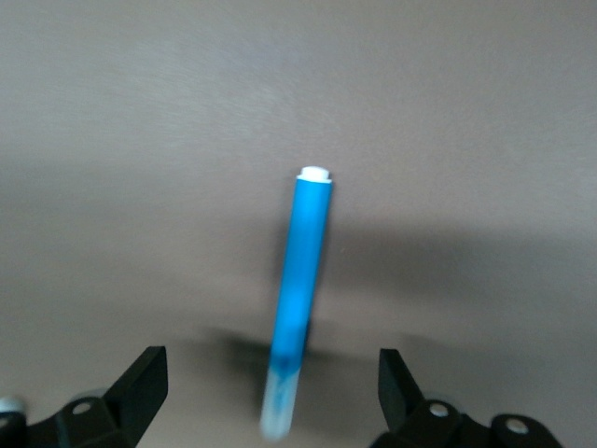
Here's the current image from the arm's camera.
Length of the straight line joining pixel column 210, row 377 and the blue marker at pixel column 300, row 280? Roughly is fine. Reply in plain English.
Approximately 8cm.
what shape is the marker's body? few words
long, thin cylinder
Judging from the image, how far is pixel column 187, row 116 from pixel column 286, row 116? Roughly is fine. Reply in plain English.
I'd say 5cm.
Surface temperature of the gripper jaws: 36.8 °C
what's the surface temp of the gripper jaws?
36.8 °C
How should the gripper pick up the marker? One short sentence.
Close the jaws gently across the middle of its barrel so it doesn't roll or slip.
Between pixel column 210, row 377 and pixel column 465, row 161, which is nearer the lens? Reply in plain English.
Should be pixel column 465, row 161.
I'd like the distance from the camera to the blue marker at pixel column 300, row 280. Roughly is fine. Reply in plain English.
Somewhere near 17cm.
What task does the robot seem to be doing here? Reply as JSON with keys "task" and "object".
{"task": "pick up", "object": "marker"}
